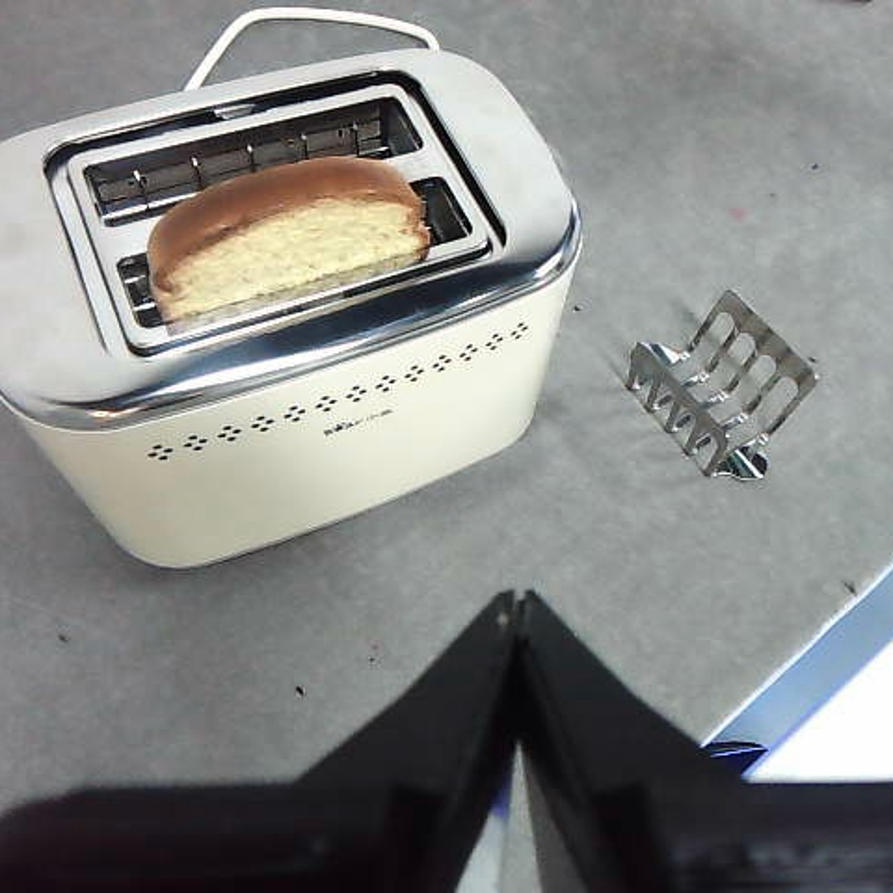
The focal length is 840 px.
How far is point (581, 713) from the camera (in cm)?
9.1
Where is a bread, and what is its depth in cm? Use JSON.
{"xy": [302, 227], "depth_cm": 30.9}
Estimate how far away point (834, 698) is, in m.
0.478
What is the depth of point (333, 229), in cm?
31.6
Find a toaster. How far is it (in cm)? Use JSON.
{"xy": [214, 438], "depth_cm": 33.5}
